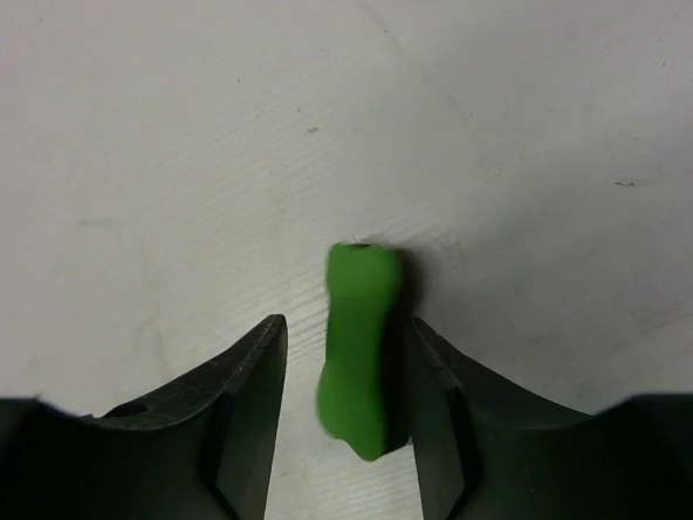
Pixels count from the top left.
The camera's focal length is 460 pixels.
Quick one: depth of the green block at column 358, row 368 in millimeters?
Around 145 millimetres
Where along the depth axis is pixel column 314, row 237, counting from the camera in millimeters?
Around 193 millimetres
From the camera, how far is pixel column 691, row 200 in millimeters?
Around 158 millimetres
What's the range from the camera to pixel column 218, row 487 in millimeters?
Around 73 millimetres
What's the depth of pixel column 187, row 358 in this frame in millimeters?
Around 209 millimetres
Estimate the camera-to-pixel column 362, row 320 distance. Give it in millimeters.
Around 142 millimetres
